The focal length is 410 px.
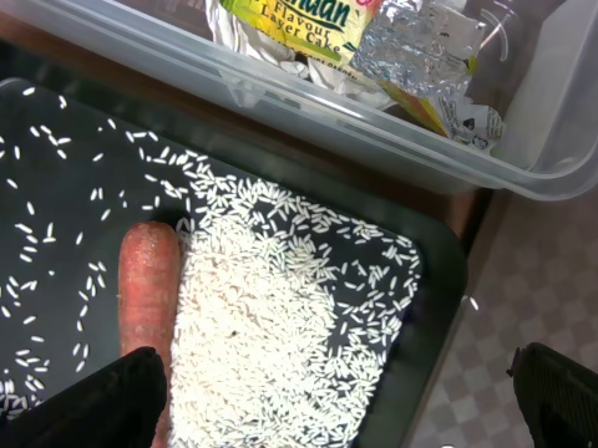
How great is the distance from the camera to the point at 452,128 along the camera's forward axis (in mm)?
157

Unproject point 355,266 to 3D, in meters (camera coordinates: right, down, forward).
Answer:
(0.030, 0.023, 0.212)

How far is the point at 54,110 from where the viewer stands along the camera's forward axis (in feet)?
0.741

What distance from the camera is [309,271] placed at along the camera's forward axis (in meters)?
0.213

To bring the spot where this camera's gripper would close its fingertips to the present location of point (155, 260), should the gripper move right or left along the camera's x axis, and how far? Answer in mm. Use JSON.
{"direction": "left", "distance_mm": 74}

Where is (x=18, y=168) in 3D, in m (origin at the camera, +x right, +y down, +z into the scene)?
(-0.147, -0.029, 0.226)

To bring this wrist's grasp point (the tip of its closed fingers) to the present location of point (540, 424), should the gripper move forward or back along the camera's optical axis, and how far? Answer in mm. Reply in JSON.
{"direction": "back", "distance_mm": 19}

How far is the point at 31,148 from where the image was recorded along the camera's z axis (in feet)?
0.740

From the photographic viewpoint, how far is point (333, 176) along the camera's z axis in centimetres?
21.3

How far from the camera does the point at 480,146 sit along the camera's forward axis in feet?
0.529

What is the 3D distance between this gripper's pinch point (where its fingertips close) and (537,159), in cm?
11.4

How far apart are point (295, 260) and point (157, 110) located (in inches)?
4.23

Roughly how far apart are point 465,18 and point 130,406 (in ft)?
0.663

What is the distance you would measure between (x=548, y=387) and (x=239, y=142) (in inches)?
7.01

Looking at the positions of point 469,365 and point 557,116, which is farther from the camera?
point 469,365

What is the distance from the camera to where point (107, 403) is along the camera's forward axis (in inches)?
3.19

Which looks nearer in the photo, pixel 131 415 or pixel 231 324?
pixel 131 415

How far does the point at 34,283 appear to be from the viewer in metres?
0.222

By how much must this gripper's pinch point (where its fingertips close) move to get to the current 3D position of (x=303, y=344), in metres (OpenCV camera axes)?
(-0.005, 0.028, 0.115)

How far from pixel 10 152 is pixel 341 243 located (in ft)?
0.594

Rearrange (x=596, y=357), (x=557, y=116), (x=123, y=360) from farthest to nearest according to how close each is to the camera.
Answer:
(x=596, y=357), (x=557, y=116), (x=123, y=360)

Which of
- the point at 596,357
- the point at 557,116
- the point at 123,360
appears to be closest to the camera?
the point at 123,360

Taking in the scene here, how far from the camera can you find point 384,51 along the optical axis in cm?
18.7

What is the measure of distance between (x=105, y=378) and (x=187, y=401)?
5.54 inches

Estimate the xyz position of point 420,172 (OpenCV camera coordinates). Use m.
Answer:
(0.059, -0.025, 0.191)

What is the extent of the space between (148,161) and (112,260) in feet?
0.181

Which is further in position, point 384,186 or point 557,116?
point 384,186
